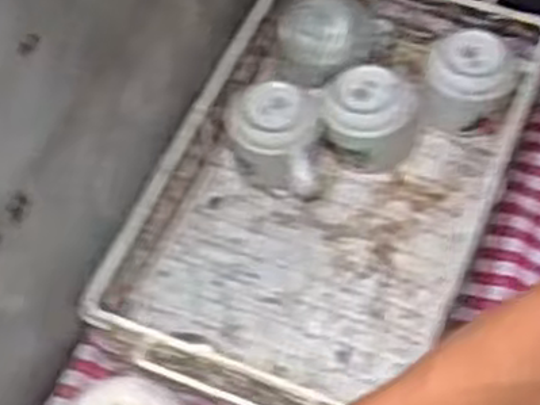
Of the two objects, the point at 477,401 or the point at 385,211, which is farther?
the point at 385,211

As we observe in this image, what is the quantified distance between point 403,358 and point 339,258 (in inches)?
4.08

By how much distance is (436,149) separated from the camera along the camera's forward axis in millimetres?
911

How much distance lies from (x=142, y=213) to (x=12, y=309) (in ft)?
0.426

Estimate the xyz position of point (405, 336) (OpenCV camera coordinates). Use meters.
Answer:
(0.108, 0.107, 0.810)

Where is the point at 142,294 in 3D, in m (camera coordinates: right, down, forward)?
(-0.105, 0.076, 0.840)

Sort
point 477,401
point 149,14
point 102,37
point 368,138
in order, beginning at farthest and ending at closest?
point 368,138
point 149,14
point 102,37
point 477,401

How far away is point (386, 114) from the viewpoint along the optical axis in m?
0.859

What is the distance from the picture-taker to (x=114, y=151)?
0.808 m

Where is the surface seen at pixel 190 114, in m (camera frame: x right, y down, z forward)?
(-0.065, -0.072, 0.835)

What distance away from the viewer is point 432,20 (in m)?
0.950

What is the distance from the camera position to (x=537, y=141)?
0.900 metres

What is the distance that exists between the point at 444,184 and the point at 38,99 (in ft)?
1.239

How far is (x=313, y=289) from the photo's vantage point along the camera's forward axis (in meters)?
0.838

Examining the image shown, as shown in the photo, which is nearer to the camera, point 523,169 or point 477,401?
point 477,401

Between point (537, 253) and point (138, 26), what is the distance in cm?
37.2

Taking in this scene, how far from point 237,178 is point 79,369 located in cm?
21.9

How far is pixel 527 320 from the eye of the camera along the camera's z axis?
52.0 centimetres

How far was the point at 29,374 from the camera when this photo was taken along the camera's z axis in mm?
782

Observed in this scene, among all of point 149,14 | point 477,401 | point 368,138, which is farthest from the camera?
point 368,138

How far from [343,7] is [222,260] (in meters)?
0.260

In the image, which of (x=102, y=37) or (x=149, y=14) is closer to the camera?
(x=102, y=37)

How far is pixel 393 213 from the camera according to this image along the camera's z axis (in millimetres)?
875
